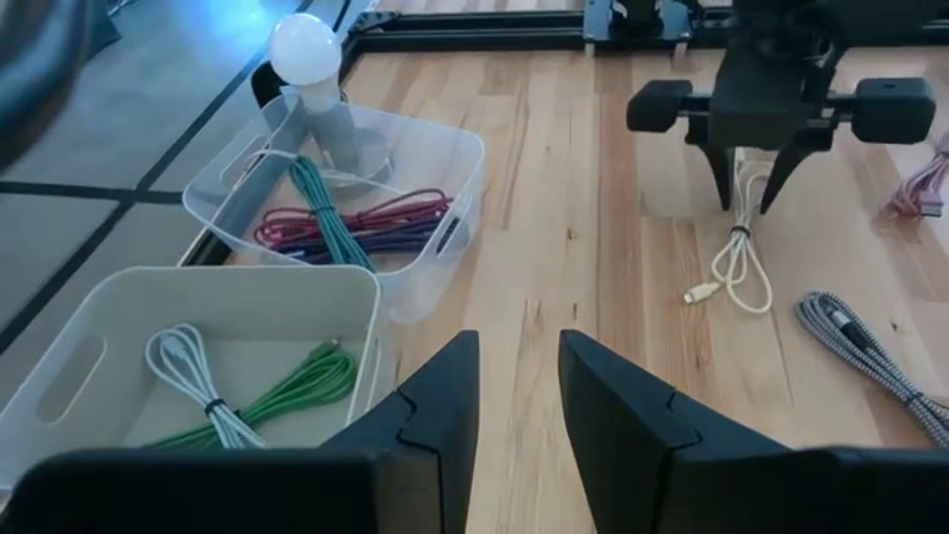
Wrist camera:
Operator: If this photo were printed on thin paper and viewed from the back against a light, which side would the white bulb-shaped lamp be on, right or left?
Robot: Right
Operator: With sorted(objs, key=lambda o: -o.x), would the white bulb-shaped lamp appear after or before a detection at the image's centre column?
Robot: After
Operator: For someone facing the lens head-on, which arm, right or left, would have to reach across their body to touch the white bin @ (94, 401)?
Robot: Left
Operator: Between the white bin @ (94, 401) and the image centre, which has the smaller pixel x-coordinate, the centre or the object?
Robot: The object
